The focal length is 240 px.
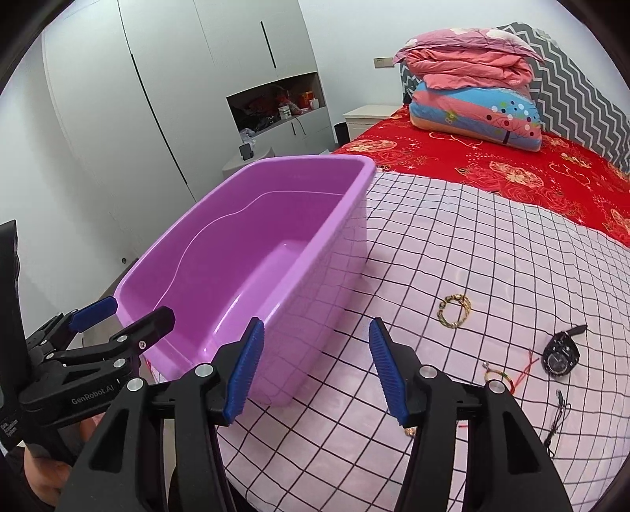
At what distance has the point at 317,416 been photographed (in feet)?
0.876

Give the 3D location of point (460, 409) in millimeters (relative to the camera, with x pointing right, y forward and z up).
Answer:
(49, 61, -48)

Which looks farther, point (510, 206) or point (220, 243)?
point (510, 206)

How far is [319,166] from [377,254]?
18.8 cm

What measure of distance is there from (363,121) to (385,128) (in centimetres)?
62.7

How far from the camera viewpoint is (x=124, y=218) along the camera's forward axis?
1.056 m

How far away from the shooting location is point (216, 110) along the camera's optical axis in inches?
48.46

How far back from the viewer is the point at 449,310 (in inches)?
12.88

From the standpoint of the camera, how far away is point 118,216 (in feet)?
3.364

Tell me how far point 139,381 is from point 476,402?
12.1 cm

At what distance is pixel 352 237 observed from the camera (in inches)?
12.46

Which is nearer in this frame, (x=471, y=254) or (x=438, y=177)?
(x=471, y=254)

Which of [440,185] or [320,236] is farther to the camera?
[440,185]

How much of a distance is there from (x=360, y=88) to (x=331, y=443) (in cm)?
229.7

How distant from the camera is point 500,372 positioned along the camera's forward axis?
240 millimetres

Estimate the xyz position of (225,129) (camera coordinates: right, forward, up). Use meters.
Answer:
(-0.610, 1.348, 0.931)

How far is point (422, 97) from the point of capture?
76.8 cm

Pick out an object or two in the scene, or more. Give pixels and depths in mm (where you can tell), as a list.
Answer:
- pink checked cloth (453, 244): 410 mm
- gold chain bracelet (455, 311)
- black wristwatch (561, 357)
- red floral bedspread (512, 173): 560 mm
